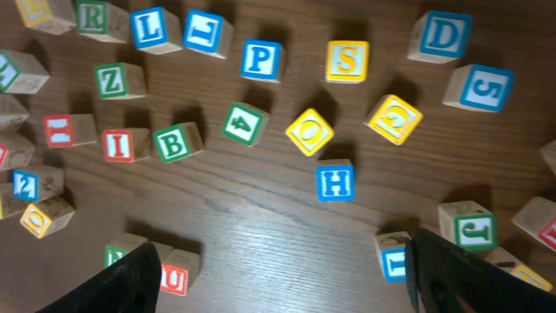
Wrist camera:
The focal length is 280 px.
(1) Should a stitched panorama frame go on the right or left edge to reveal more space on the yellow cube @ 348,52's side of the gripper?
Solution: right
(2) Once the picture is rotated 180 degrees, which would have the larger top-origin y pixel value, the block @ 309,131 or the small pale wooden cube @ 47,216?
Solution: the block
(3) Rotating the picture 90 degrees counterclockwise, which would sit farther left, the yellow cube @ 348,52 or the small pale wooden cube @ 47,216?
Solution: the yellow cube
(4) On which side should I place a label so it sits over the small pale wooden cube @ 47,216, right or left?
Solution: left
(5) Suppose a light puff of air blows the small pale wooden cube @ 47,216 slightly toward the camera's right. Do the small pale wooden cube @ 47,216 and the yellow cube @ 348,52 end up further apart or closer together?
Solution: closer together
